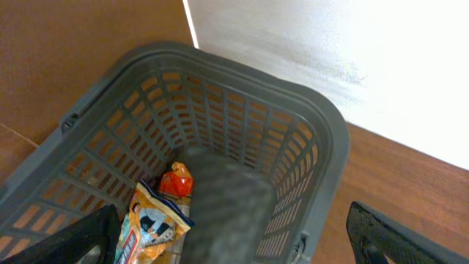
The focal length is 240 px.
**Question:** If I wanted my jaws lined up with the packet located at (157,224), how far would I slide sideways? Answer in cm.
**Answer:** Left 12 centimetres.

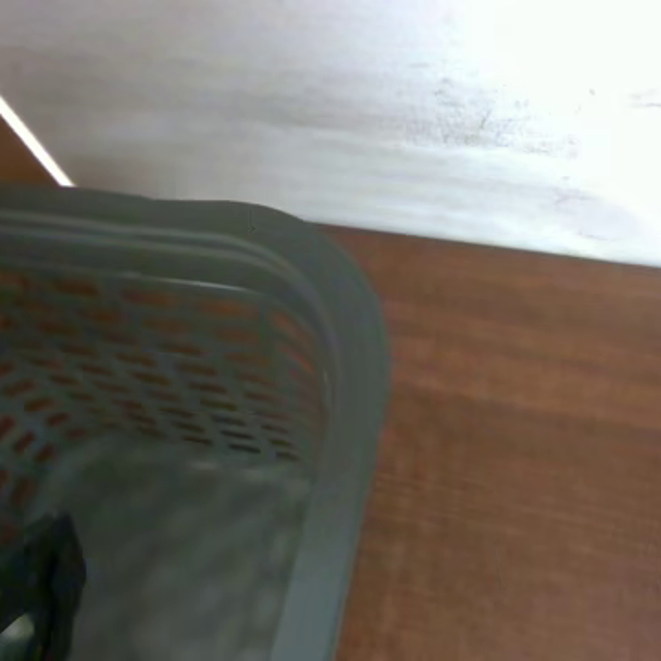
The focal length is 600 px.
**Question:** If I wanted my jaws lined up with the grey basket located at (39,329), how far would I slide sideways? Answer in cm.
**Answer:** Left 18 centimetres.

